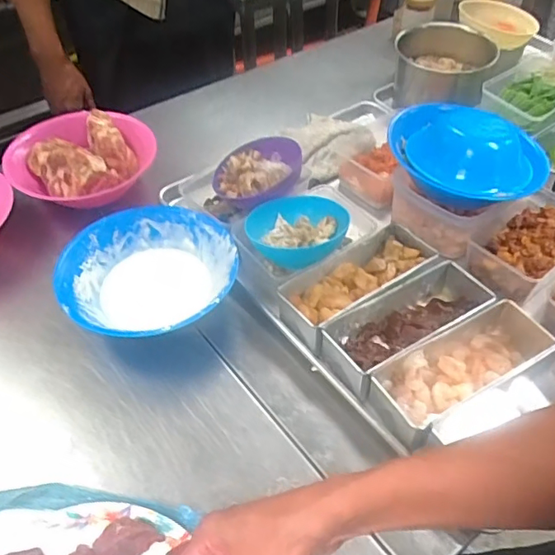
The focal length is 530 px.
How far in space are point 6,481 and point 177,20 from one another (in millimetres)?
964

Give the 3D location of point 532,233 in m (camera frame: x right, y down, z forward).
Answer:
(0.349, -0.059, 0.717)

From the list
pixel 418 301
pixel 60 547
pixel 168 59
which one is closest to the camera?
pixel 60 547

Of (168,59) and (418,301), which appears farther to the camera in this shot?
(168,59)

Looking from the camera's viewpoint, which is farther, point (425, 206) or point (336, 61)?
point (336, 61)

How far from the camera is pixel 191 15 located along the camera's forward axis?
1.169 m

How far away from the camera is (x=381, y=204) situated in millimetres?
826

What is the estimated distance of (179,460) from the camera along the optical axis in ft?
1.851

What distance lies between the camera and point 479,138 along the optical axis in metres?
0.679

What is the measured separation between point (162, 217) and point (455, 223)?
39.3 cm

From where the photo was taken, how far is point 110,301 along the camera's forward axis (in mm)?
883

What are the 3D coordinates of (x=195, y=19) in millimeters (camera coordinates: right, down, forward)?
(-171, -543, 1181)

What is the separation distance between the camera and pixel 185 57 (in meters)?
1.223

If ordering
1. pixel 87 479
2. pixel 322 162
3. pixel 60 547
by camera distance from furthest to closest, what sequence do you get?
pixel 322 162 → pixel 87 479 → pixel 60 547

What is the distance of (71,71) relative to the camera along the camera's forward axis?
1.049 m

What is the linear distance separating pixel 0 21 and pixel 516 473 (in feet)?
5.285

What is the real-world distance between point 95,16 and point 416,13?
2.103ft

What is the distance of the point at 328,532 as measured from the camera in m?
0.355

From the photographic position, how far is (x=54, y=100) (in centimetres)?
108.6

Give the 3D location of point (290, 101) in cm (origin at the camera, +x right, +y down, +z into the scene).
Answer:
(2.7, -33.8, 105.5)

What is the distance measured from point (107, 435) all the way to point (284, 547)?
300 millimetres

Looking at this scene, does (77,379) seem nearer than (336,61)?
Yes

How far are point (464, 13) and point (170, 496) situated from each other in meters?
0.941
